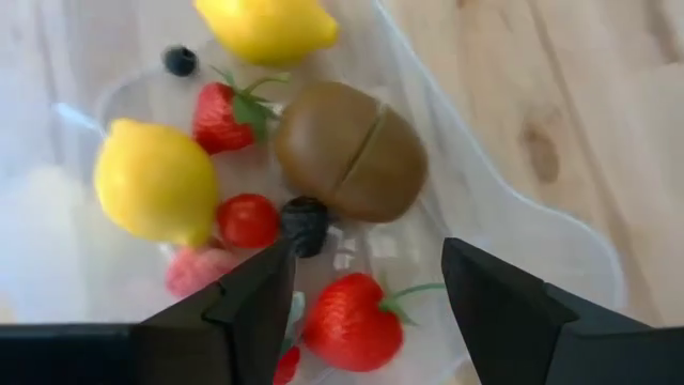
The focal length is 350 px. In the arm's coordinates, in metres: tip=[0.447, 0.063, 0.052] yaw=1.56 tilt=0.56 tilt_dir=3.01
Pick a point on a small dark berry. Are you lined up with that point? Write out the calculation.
Small dark berry: at (307, 226)
Going straight down, the gripper lands at: (357, 260)
Offset right in the picture ≈ -0.023 m
Offset up in the picture ≈ 0.014 m
Picture right, in the arm's axes = (cos(yaw), sin(yaw)) = (cos(1.56), sin(1.56)) = (0.011, 1.000)
Picture up, in the arm's axes = (-sin(yaw), cos(yaw)) = (-1.000, 0.011)
Move = offset right × picture right + offset up × picture up = -0.023 × (0.011, 1.000) + 0.014 × (-1.000, 0.011) = (-0.014, -0.023) m
New position = tip + move = (0.447, 0.063) + (-0.014, -0.023) = (0.433, 0.040) m
Length of the move = √((-0.014)² + (-0.023)²) = 0.027 m
Lined up (within 0.02 m)? 0.027 ≥ 0.02, so no
